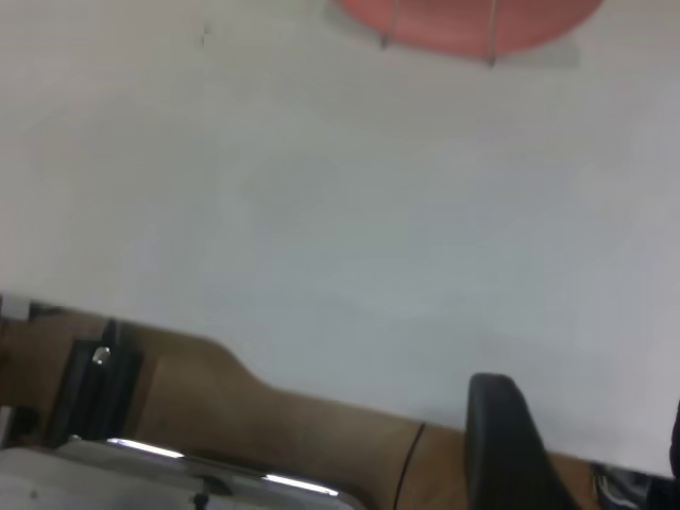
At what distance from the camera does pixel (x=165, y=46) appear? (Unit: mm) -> about 526 mm
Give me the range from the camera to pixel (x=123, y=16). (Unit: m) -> about 0.535 m
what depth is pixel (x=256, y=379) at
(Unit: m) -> about 0.462 m
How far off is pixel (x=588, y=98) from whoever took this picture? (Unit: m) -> about 0.489 m
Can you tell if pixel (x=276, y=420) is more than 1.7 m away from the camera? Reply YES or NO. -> NO
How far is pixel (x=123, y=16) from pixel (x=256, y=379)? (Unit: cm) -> about 31.7 cm
